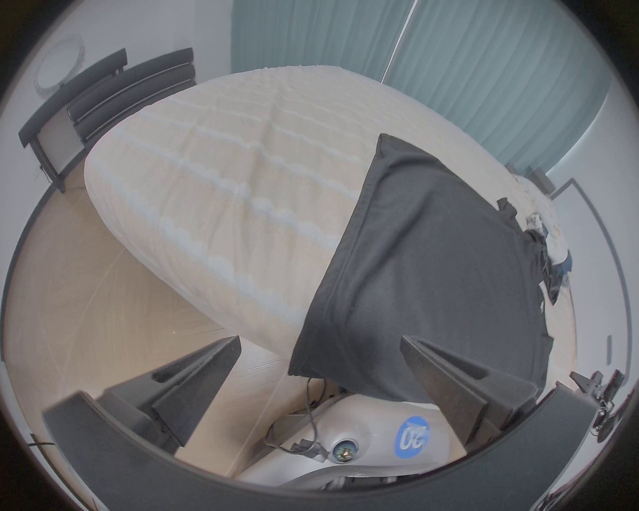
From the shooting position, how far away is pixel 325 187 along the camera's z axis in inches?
7.96

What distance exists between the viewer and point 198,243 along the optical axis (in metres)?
0.144

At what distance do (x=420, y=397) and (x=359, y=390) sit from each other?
0.232ft

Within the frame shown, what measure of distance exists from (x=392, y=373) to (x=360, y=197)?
19.5 centimetres

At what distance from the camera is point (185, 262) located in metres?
0.143

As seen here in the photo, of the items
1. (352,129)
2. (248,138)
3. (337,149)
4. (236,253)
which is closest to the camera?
(236,253)

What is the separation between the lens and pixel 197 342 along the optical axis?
0.433 metres

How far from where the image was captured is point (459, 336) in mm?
150

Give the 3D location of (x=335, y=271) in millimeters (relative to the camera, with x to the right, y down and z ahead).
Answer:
(15, 14, 154)

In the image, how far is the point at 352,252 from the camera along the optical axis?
0.164 metres

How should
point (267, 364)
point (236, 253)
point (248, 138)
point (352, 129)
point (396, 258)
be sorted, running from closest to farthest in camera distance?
point (236, 253) → point (396, 258) → point (248, 138) → point (352, 129) → point (267, 364)

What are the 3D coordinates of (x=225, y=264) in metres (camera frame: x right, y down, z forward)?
(-0.083, 0.008, 0.143)

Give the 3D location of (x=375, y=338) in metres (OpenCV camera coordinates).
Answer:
(0.049, 0.071, 0.138)

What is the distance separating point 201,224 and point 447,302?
10.76 inches

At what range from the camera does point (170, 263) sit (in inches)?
5.85

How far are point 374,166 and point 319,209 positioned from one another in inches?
5.28

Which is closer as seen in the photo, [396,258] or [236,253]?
[236,253]

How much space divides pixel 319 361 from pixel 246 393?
0.480m

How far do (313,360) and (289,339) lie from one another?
1.16 inches

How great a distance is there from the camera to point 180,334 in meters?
0.426

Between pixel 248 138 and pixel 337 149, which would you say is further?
pixel 337 149

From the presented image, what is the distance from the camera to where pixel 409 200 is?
218 mm

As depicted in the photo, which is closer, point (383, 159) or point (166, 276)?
point (166, 276)
